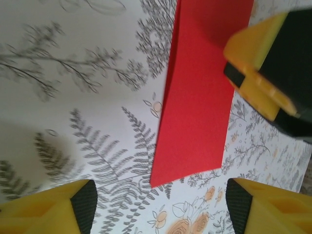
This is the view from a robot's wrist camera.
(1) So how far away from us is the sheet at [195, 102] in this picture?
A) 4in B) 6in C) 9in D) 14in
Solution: B
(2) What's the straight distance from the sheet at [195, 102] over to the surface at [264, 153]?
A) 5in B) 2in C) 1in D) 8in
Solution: D
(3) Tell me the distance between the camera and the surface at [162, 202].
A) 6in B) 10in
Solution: A
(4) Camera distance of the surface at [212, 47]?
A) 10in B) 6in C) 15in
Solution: B
